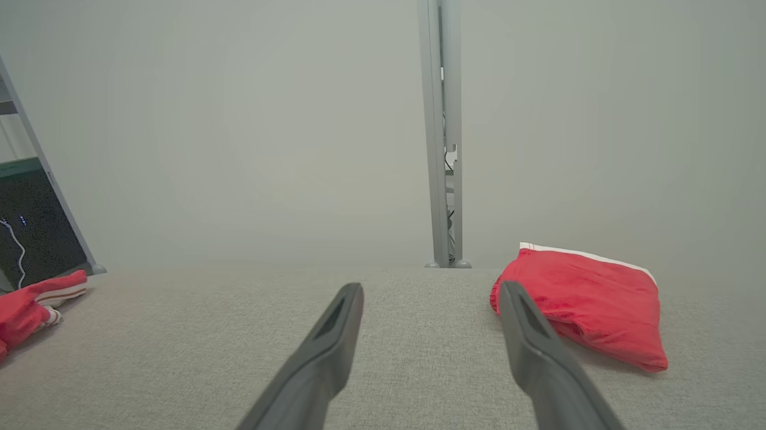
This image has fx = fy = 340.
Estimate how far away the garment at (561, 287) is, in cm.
30.6
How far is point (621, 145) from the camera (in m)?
0.638
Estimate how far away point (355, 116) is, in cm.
68.3
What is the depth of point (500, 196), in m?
0.723
